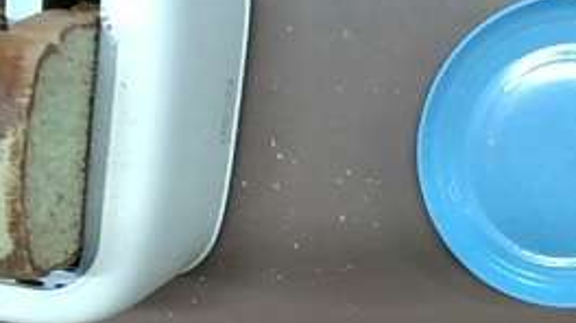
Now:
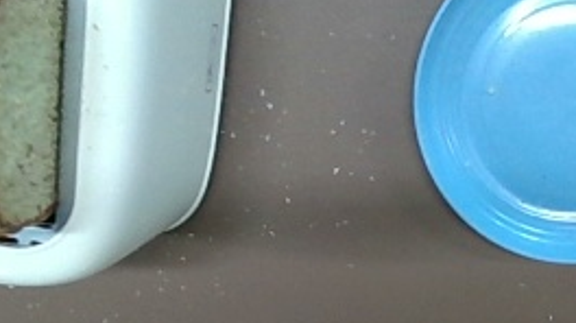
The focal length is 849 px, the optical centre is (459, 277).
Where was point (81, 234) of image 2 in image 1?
[104, 277]
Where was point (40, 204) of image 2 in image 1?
[67, 249]
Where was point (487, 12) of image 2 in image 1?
[488, 68]
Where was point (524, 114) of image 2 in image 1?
[522, 165]
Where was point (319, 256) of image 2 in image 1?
[325, 299]
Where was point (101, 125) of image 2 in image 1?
[126, 176]
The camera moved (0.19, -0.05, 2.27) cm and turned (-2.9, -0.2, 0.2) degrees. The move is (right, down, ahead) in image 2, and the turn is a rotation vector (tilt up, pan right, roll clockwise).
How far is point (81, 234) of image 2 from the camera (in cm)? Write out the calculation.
Match in image 1: (104, 277)
Lens distortion: small
Corrected for the turn = (104, 277) rotated by (2.9, 0.2, -0.2) degrees = (107, 235)
Shift in x = 107 - 81 = 26 px
Pixels from centre = 107 - 459 = -352 px
Depth = (focal length * move right - pixels from centre * move ahead) / shift = (849 * 0.19 - (-352) * 2.27) / 26 = (161.31 - (-799.04)) / 26 = 960.35 / 26 = 36.9 cm
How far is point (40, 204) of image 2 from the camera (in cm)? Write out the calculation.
Match in image 1: (67, 249)
Lens distortion: small
Corrected for the turn = (67, 249) rotated by (2.9, 0.2, -0.2) degrees = (69, 207)
Shift in x = 69 - 40 = 29 px
Pixels from centre = 69 - 459 = -390 px
Depth = (focal length * move right - pixels from centre * move ahead) / shift = (849 * 0.19 - (-390) * 2.27) / 29 = (161.31 - (-885.3)) / 29 = 1046.61 / 29 = 36.1 cm
